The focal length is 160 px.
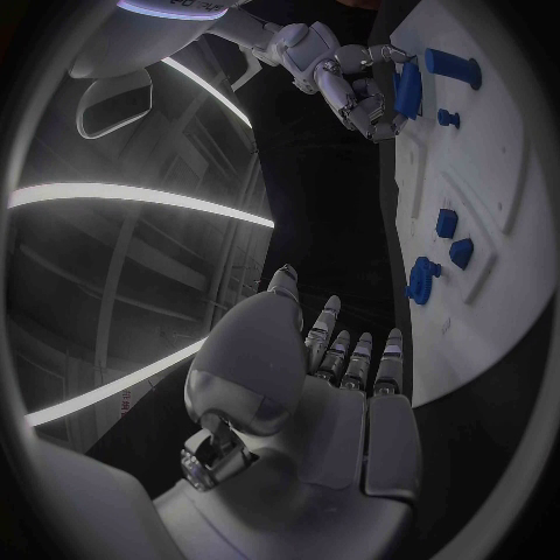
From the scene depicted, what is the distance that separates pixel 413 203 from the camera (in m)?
0.20
